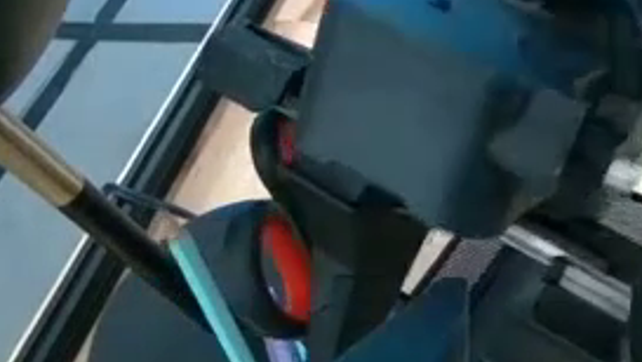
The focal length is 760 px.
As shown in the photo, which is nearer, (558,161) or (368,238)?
(558,161)

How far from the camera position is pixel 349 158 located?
5.73 inches

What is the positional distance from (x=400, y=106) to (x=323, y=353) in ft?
0.331

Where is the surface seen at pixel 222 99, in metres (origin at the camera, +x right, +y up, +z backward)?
(-0.064, 0.056, -0.549)

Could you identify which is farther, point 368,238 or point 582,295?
point 368,238

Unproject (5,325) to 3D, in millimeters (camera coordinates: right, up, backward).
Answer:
(-627, -296, -1721)

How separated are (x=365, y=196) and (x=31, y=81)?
221.4 centimetres

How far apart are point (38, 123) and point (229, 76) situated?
2.030 meters

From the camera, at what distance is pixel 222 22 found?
0.585 m

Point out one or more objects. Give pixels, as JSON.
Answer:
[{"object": "green pen", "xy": [229, 327]}]

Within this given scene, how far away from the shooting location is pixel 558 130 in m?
0.121

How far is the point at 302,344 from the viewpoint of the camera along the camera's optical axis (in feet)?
0.760

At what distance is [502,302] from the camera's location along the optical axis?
0.175 metres

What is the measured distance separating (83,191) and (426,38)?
213mm

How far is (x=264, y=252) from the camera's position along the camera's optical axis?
227 mm

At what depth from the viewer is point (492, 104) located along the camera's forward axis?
124 millimetres

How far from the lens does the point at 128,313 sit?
42.8 centimetres
